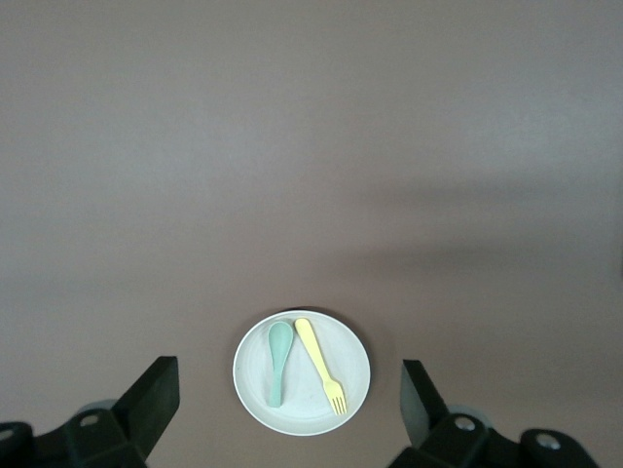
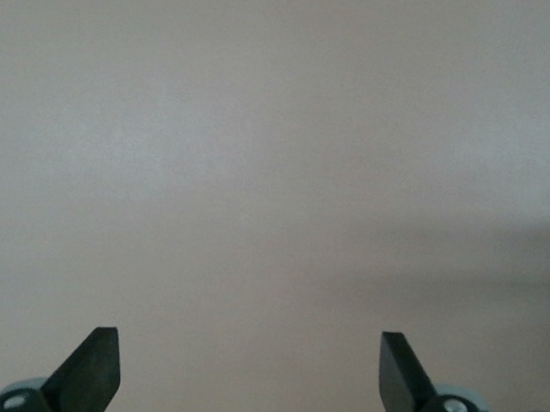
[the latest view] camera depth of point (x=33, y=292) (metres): 0.64
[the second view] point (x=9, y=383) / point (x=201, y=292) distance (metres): 0.31
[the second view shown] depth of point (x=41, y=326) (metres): 0.64
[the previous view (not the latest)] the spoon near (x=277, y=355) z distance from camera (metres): 0.55
